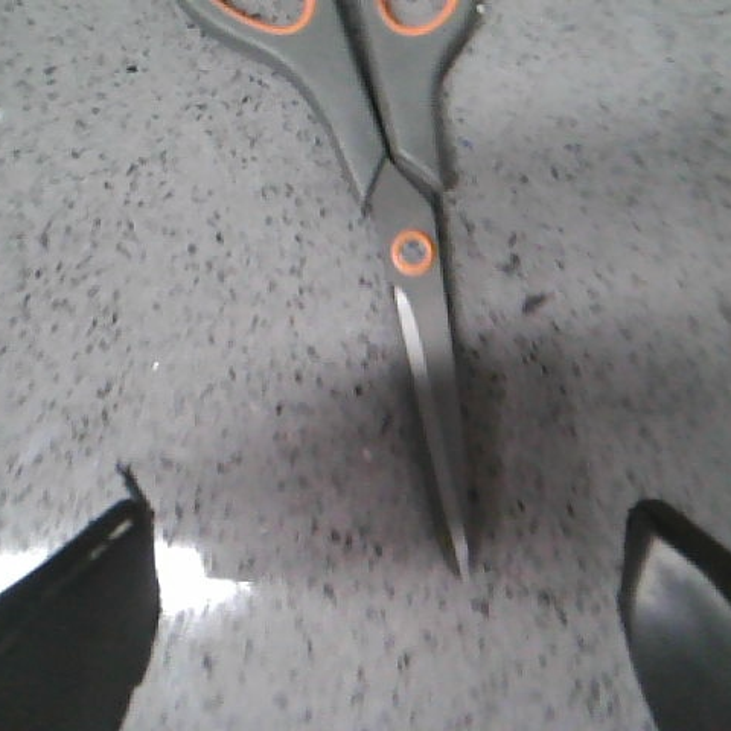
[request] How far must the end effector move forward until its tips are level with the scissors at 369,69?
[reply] approx. 4.3 in
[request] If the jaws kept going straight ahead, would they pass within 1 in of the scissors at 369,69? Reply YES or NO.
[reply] NO
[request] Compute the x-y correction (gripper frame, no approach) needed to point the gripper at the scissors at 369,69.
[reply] 0.3 in left, 2.8 in up
